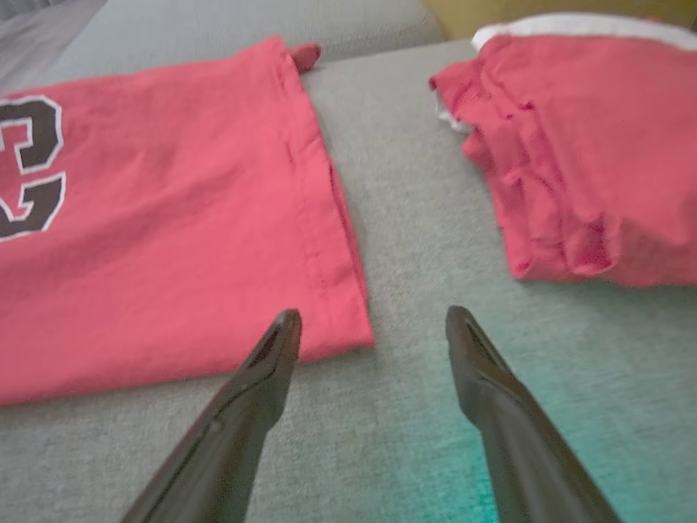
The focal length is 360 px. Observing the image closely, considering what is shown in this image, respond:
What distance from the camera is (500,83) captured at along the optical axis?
161 millimetres

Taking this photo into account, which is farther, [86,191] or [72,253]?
[86,191]

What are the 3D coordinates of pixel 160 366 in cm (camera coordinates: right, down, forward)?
(-6.1, 3.4, 11.7)

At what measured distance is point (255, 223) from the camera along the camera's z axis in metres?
0.15

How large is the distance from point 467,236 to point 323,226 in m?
0.06

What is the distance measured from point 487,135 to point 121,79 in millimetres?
217

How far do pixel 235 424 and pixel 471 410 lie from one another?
5.3 cm

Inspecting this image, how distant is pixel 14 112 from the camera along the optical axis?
7.93 inches

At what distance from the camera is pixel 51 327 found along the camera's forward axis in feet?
0.43

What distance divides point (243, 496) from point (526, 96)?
0.17 m

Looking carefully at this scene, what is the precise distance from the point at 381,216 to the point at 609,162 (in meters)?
0.08

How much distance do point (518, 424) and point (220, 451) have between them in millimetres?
57

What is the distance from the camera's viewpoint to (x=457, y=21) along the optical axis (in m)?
0.47

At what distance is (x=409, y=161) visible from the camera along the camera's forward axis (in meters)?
0.18

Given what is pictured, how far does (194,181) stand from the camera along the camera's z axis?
0.17 metres

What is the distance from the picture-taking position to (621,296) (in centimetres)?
11.8

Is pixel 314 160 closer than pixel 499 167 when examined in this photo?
No

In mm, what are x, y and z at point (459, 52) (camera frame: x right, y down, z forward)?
(86, -161, 284)

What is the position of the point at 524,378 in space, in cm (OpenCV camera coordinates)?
(5.4, 3.6, 10.5)

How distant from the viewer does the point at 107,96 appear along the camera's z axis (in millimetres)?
214

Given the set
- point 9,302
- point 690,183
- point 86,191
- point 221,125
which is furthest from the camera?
point 221,125

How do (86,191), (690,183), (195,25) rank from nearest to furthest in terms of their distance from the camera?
(690,183) → (86,191) → (195,25)

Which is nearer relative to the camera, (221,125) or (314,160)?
(314,160)
